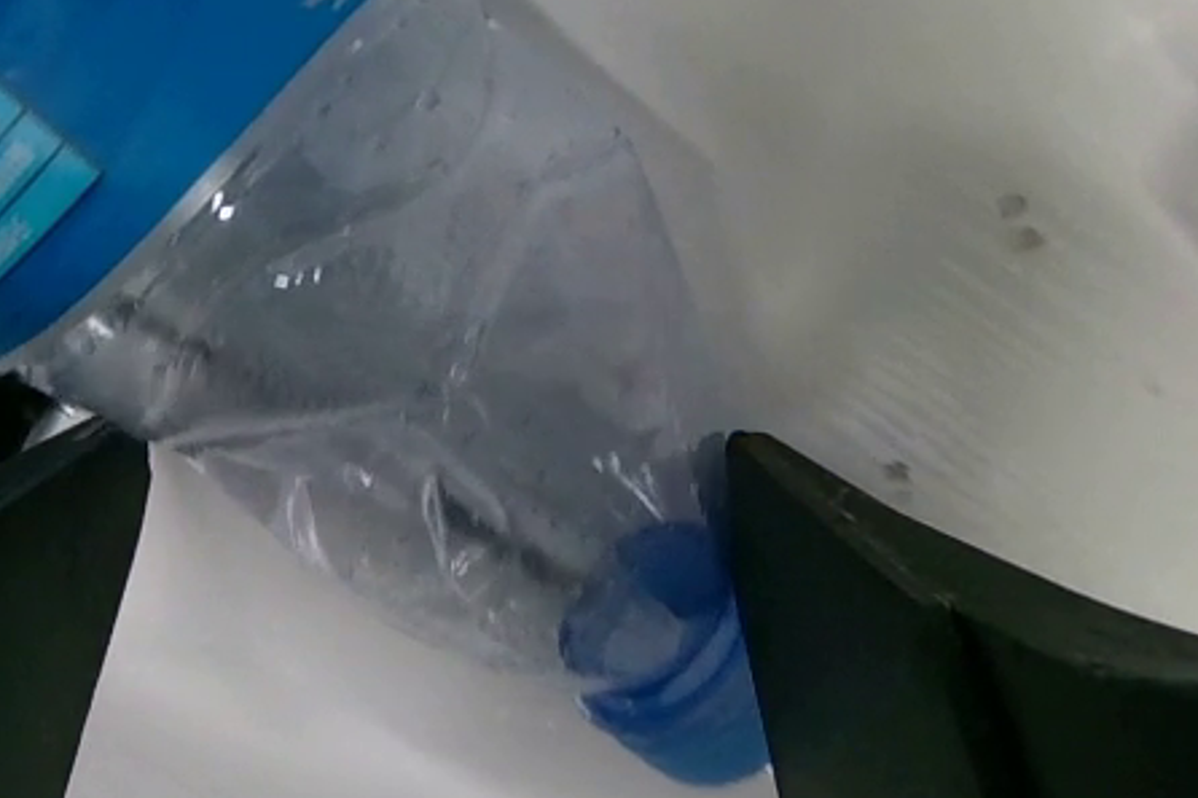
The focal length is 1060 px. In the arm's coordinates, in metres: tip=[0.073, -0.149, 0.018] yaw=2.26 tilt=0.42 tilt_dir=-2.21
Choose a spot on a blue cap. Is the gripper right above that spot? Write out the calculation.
Blue cap: pixel (662, 659)
Where the gripper would land: (424, 450)
Gap right in the image: about 0.034 m
Gap up in the image: about -0.022 m
Image right, in the arm's axes = (cos(yaw), sin(yaw)) = (cos(2.26), sin(2.26)) = (-0.636, 0.772)
Image up, in the arm's axes = (-sin(yaw), cos(yaw)) = (-0.772, -0.636)
Move = gap right * image right + gap up * image up = 0.034 * (-0.636, 0.772) + (-0.022) * (-0.772, -0.636) = (-0.005, 0.040) m
New position = tip + move = (0.073, -0.149) + (-0.005, 0.040) = (0.068, -0.109) m
Distance to move = sqrt((-0.005)^2 + 0.040^2) = 0.040 m
Lined up (within 0.02 m)? 0.040 >= 0.02, so no
